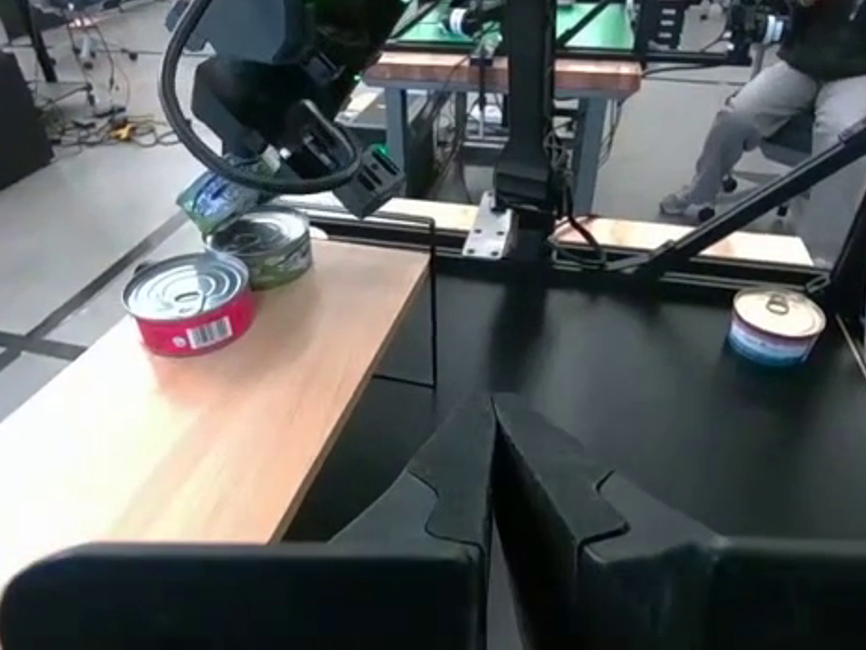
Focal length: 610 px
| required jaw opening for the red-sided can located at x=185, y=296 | 78 mm |
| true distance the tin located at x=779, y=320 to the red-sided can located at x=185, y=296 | 557 mm |
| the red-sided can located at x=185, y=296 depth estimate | 420 mm |
